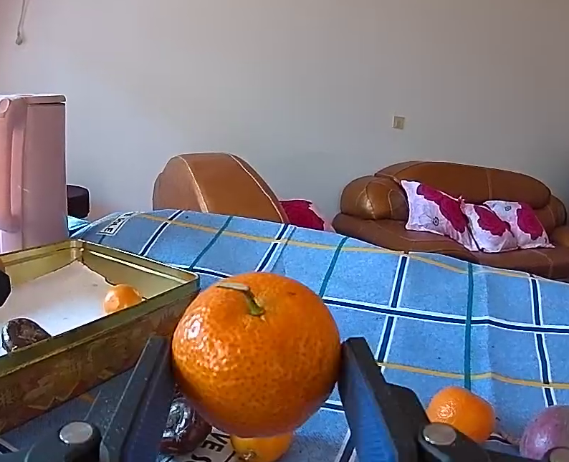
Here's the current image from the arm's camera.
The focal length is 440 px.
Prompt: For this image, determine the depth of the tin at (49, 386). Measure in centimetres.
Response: 24.5 centimetres

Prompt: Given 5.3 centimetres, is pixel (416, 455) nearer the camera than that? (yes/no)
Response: no

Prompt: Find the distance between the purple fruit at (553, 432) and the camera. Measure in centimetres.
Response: 20.6 centimetres

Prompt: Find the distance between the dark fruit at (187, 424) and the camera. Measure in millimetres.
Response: 223 millimetres

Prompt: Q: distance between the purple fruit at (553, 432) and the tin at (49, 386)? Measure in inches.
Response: 12.5 inches

